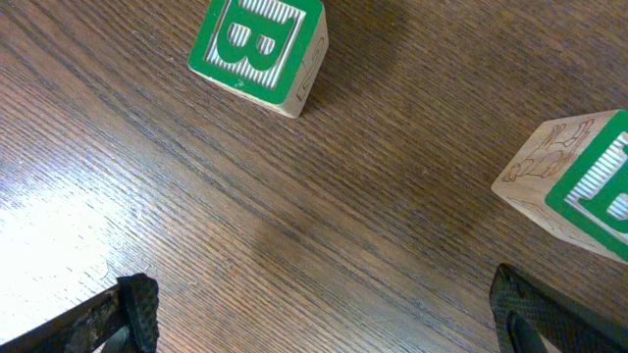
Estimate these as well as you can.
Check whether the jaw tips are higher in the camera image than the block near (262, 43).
No.
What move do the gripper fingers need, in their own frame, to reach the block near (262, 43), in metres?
Left by 0.014 meters, up by 0.066 meters, forward by 0.029 meters.
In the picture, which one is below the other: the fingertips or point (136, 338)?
Point (136, 338).
